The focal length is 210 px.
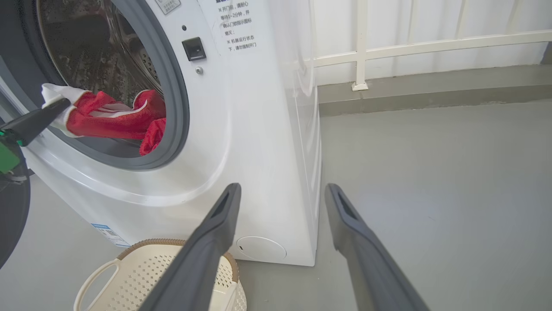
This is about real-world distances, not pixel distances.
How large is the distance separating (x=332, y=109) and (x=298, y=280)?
671 mm

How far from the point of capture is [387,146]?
71.3 centimetres

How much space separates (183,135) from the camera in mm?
301

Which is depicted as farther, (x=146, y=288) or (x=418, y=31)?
(x=418, y=31)

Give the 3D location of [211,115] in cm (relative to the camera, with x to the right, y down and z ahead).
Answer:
(-8.1, -4.8, 26.7)

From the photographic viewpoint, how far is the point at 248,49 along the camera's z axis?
195 millimetres

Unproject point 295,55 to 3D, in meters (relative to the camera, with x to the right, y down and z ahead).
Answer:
(0.024, -0.120, 0.259)

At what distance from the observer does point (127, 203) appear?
40.6cm

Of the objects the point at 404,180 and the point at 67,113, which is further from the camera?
the point at 404,180

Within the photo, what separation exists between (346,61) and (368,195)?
557 millimetres

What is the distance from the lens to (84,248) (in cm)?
61.6

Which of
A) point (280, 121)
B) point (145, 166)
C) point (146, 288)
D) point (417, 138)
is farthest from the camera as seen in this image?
point (417, 138)

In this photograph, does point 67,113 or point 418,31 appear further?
point 418,31

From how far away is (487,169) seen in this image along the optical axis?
55.2 cm

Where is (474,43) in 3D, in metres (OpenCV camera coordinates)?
(0.753, -0.417, 0.767)

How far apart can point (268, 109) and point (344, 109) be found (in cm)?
73.7

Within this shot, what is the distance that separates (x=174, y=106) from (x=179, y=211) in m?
0.21

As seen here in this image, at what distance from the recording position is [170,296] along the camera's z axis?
5.2cm

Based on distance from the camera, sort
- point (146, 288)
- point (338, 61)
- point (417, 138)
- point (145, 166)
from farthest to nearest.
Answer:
point (338, 61) → point (417, 138) → point (146, 288) → point (145, 166)

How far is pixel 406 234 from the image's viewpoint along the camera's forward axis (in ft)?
1.51

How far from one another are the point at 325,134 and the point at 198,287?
80.9 cm

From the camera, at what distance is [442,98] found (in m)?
0.82

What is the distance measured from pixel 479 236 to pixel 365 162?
322 mm
